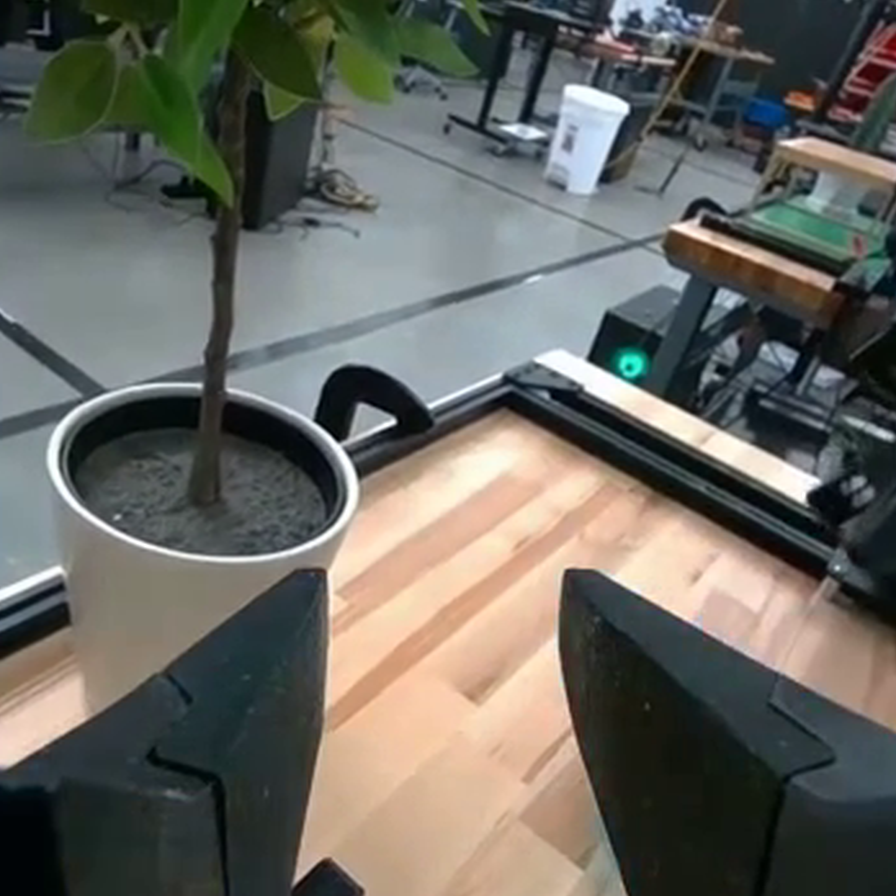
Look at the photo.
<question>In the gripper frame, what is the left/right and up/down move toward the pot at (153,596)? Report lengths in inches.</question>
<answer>The gripper should go 3.8 inches to the left and 4.0 inches down.</answer>
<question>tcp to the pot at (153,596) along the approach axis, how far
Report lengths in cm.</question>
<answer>Estimated 18.8 centimetres.</answer>
